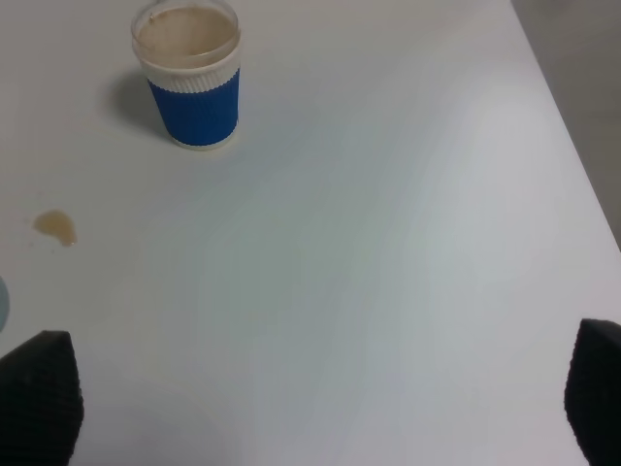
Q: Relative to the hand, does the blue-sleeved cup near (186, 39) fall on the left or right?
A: left
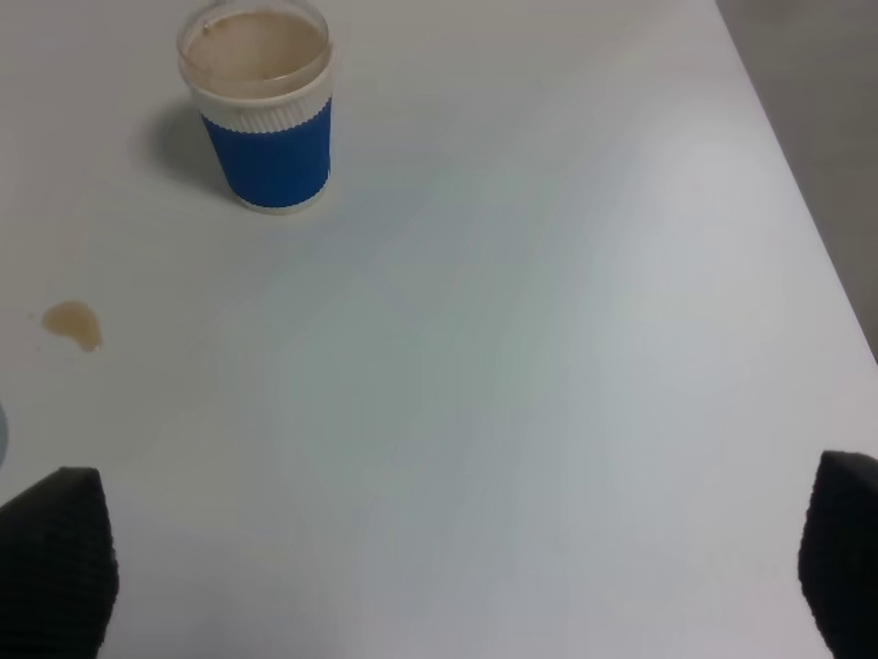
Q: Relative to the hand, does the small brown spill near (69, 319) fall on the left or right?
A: left
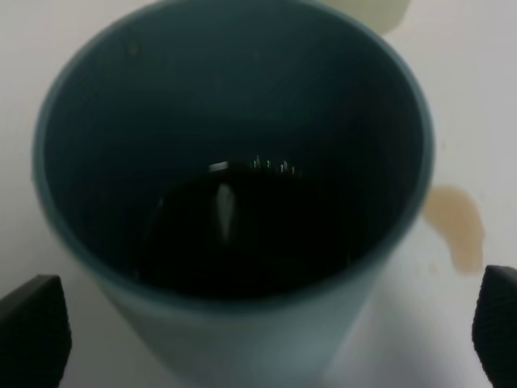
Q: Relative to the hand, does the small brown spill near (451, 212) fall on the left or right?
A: right
